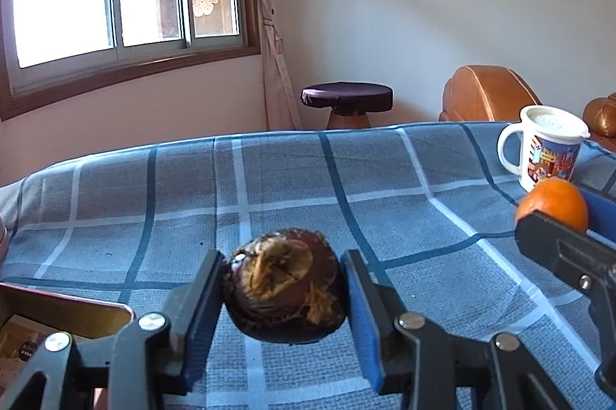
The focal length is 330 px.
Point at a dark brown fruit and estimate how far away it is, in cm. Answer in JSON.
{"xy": [284, 292], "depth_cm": 9.8}
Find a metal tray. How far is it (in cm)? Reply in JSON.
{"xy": [50, 306], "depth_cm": 17.3}
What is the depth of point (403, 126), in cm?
41.5
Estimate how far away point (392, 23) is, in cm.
214.3
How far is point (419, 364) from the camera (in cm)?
6.1
